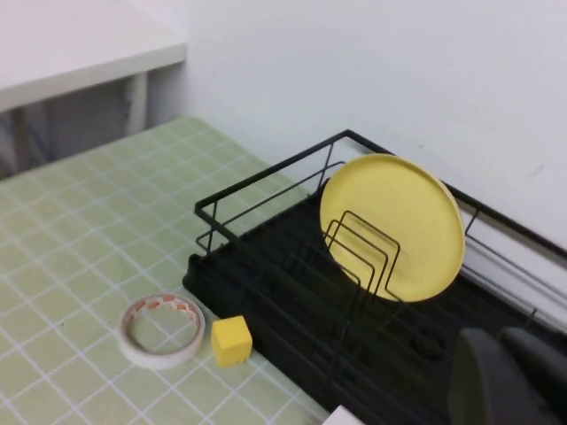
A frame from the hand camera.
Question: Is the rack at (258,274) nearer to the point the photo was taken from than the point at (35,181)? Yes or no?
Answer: Yes

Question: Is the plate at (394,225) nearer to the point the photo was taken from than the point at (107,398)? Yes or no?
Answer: No

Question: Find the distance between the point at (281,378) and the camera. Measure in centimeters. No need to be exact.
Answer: Looks like 56 centimeters.

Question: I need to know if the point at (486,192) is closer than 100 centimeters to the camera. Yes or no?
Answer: Yes

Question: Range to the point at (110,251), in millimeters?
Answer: Roughly 663 millimeters.

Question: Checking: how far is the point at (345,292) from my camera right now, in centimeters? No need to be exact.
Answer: That's 64 centimeters.

